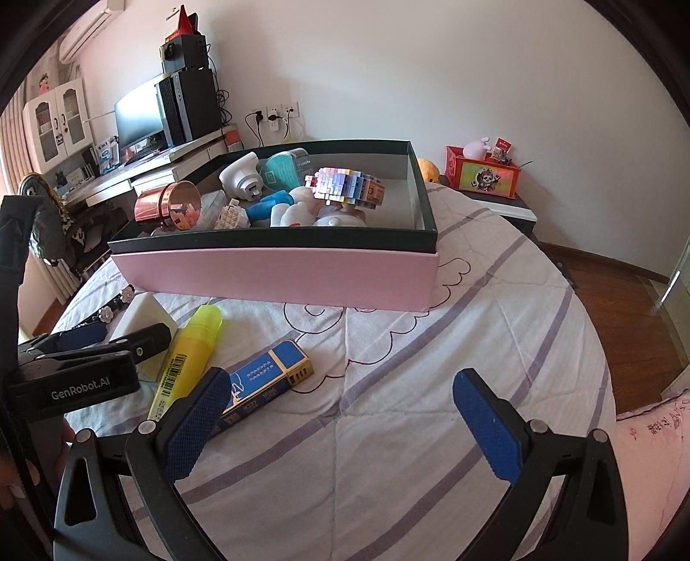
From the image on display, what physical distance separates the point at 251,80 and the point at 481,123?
116.8 centimetres

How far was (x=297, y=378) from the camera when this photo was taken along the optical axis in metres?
0.138

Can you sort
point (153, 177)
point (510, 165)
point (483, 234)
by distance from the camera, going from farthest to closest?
point (510, 165), point (153, 177), point (483, 234)

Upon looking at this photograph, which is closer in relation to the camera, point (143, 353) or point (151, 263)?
point (143, 353)

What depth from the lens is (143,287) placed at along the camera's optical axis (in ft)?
0.680

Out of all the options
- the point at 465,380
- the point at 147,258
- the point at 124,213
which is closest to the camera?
the point at 465,380

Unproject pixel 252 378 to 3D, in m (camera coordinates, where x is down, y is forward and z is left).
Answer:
(0.043, 0.130, 0.046)

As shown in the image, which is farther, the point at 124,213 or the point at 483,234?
the point at 124,213

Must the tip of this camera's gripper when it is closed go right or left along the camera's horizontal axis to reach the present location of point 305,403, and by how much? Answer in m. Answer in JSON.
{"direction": "left", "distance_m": 0.019}

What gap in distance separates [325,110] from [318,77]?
183 mm

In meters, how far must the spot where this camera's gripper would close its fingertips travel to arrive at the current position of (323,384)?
0.017

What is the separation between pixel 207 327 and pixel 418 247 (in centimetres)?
13.9

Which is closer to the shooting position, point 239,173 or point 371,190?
point 371,190

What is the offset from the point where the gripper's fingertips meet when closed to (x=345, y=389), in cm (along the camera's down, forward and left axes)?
(1.3, 0.5, -0.2)

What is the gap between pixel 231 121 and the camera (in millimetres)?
1134

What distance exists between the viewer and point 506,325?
15.1 cm

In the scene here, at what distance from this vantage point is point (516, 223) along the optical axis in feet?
3.016

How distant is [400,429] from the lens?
11.5cm

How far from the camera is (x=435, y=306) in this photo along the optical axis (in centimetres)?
17.0

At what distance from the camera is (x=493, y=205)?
3.104ft

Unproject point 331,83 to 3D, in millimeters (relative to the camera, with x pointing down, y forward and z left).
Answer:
(-1002, 966, 38)

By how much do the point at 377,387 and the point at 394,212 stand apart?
18.7cm

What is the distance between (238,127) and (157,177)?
21.94 inches

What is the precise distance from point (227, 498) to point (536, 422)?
13.4 cm

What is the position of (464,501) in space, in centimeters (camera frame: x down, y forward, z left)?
(9.3, 8.3, -5.6)

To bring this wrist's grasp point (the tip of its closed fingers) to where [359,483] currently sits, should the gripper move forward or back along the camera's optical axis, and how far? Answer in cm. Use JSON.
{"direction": "back", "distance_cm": 3.1}

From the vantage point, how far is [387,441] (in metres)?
0.112
